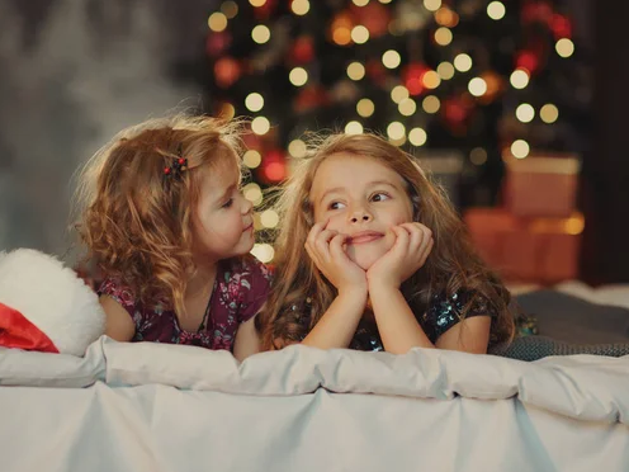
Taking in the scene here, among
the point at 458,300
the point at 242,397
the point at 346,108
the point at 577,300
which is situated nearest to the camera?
the point at 242,397

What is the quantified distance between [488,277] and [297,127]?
2934 mm

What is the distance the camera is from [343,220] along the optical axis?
169 centimetres

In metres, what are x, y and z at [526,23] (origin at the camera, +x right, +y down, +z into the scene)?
(1.10, -1.10, 4.85)

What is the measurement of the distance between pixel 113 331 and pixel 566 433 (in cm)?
84

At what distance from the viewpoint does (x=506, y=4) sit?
4894 mm

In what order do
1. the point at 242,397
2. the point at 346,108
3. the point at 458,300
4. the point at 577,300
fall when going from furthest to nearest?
the point at 346,108, the point at 577,300, the point at 458,300, the point at 242,397

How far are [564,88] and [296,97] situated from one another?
1.60 m

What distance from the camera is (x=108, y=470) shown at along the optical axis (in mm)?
1251

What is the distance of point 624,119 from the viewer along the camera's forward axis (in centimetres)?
533

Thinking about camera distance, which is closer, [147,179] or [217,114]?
[147,179]

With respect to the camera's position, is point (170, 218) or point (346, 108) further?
point (346, 108)

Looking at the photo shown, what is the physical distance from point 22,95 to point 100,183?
3.14 meters

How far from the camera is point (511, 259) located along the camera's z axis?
4926 mm

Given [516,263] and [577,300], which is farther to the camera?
[516,263]

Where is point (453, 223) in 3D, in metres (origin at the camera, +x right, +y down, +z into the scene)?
(0.27, -0.02, 1.85)

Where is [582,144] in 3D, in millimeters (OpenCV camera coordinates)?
(1646, -564, 5741)

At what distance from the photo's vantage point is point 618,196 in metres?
5.39

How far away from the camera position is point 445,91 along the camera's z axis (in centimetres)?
483

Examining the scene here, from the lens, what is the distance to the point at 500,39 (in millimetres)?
4825

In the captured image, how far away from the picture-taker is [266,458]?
1.25 meters

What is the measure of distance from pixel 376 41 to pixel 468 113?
2.30 ft

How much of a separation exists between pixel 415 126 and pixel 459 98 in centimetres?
39
